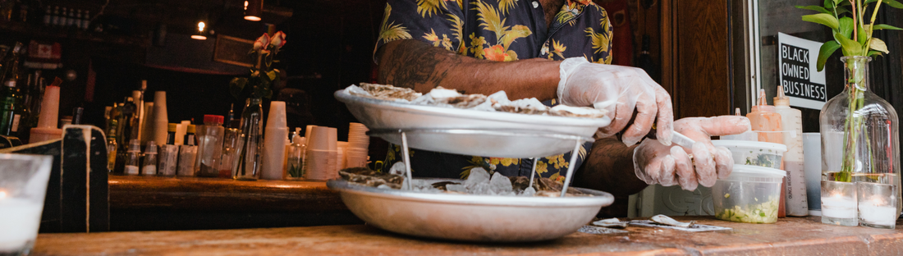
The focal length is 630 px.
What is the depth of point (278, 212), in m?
1.56
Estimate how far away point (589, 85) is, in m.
0.70
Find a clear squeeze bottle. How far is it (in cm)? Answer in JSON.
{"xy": [793, 155], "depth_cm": 108.3}
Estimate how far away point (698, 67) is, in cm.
163.5
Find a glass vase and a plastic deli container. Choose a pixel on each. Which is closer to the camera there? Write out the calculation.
Glass vase: pixel (249, 143), depth ≈ 172.1 cm
Plastic deli container: pixel (754, 153), depth ≈ 95.9 cm
Comparison: 95.9 < 172.1
Closer to the camera: plastic deli container
